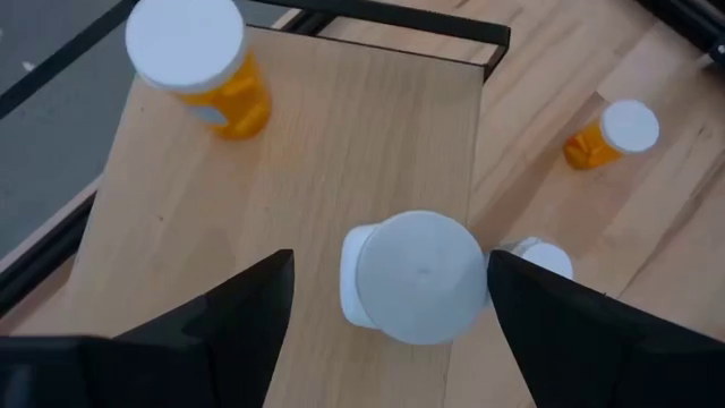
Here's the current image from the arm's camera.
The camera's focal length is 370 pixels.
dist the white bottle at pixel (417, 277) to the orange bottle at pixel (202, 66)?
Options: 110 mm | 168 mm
110 mm
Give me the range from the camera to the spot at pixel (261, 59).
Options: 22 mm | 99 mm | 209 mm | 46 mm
209 mm
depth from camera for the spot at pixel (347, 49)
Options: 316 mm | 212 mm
212 mm
